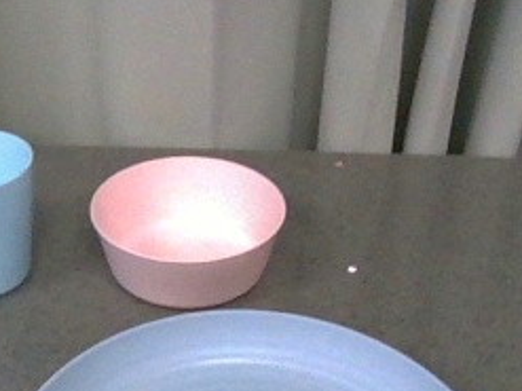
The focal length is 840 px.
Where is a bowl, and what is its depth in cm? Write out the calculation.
Location: (187, 227)
Opposite edges: (98, 232), (277, 232)
Size in the image = 277 - 98 = 179 px
True size: about 11.3 cm
Depth = focal length * true size / size in the image = 840 * 11.3 / 179 = 53.0 cm
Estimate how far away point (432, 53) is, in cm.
63.1
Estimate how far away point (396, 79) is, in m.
0.641
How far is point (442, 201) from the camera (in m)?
0.634
